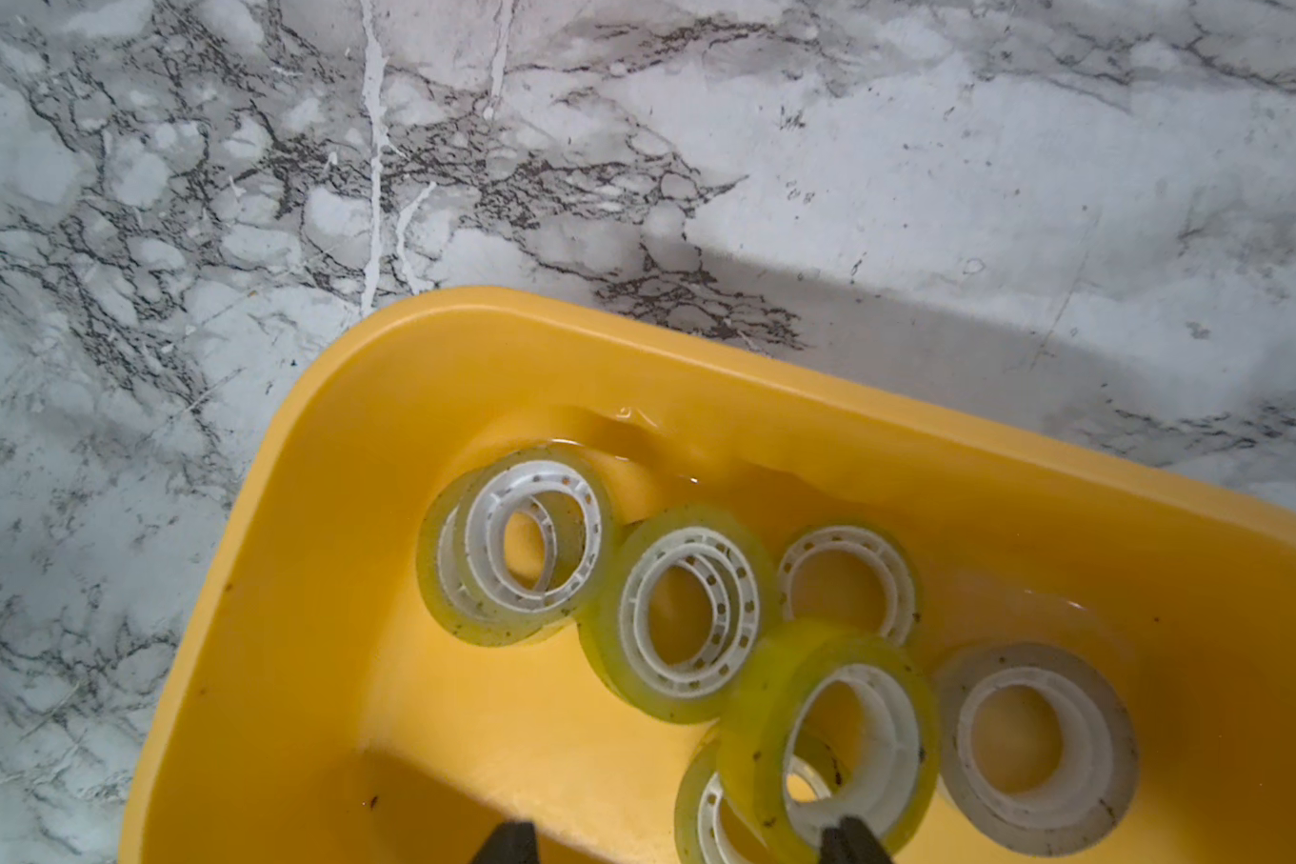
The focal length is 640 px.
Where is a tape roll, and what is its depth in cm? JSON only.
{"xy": [811, 653], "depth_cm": 14.6}
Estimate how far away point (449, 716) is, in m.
0.193
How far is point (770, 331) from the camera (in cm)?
20.3
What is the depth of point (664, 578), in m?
0.180
